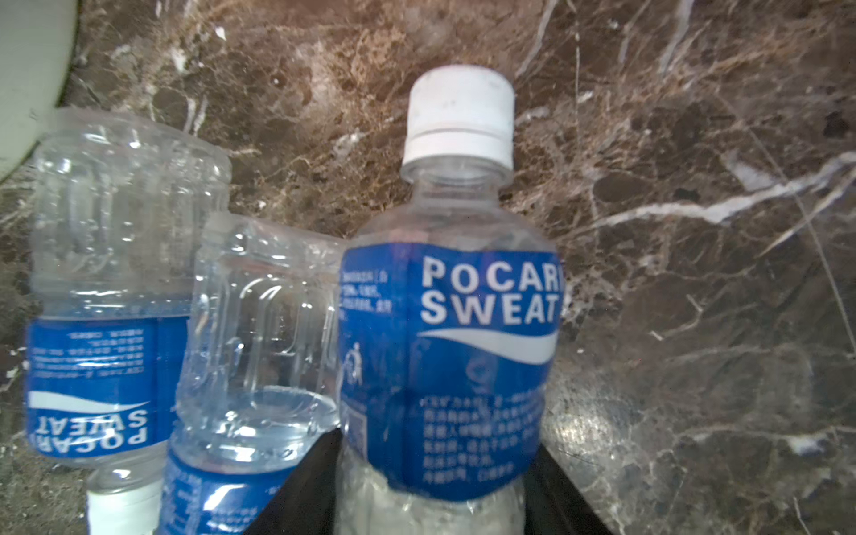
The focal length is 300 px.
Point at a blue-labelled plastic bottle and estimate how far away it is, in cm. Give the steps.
Position in the image: (132, 183)
Edges: (97, 465), (138, 118)
Size in the image = √((138 − 97)² + (465 − 118)²) = 349 px
Real size ≈ 12.1 cm
Depth = focal length × real size ÷ size in the image = 300 × 12.1 ÷ 349 = 10.4 cm
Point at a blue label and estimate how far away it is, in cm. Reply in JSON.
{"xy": [450, 318], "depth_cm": 5.9}
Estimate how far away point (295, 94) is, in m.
0.159
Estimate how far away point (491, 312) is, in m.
0.061
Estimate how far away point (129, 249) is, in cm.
10.9
